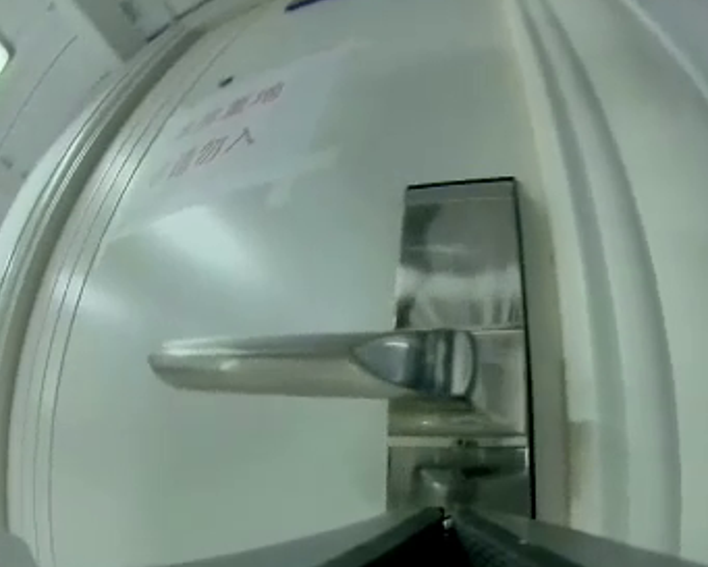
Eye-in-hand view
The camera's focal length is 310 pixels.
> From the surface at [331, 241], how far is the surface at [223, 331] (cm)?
9.7
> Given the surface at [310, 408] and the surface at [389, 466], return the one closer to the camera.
surface at [389, 466]
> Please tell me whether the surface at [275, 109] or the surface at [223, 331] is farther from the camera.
surface at [275, 109]
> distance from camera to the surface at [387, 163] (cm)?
23.5
